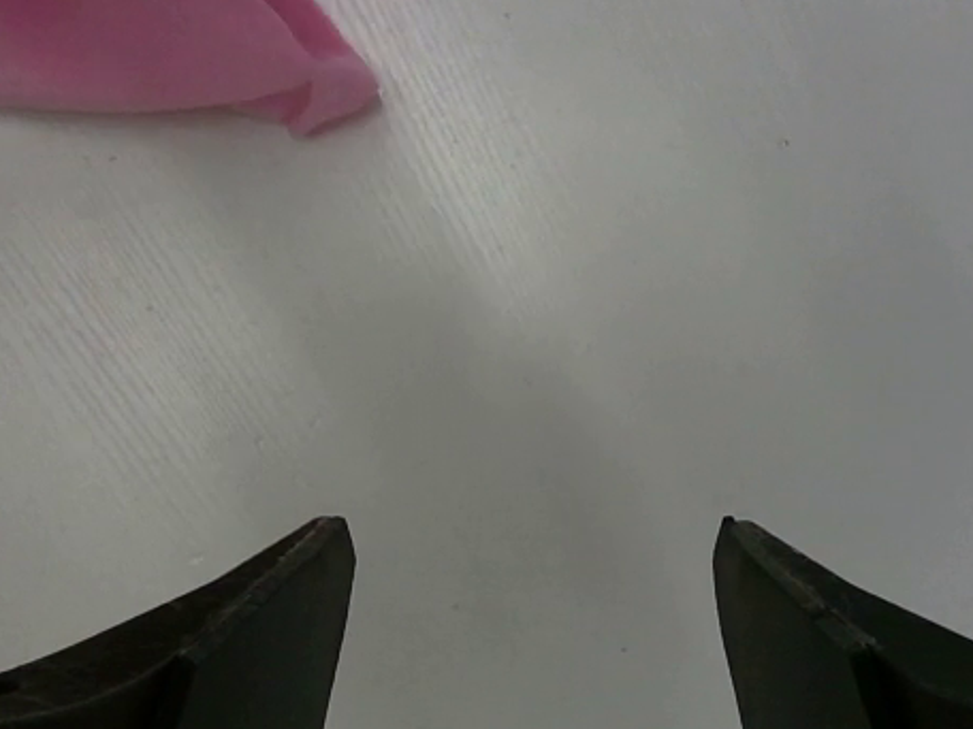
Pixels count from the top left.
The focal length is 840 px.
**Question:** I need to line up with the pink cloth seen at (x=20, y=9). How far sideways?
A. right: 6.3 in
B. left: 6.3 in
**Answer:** B. left: 6.3 in

